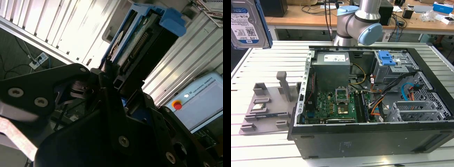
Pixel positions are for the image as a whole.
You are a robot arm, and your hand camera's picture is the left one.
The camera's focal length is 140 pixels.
the flat rectangular silver metal disk at (139, 40)–pixel (220, 31) distance: 47.4 cm.
sensor-to-pixel (23, 37) distance: 46.4 cm.
pixel (67, 34) z distance from camera: 46.1 cm.
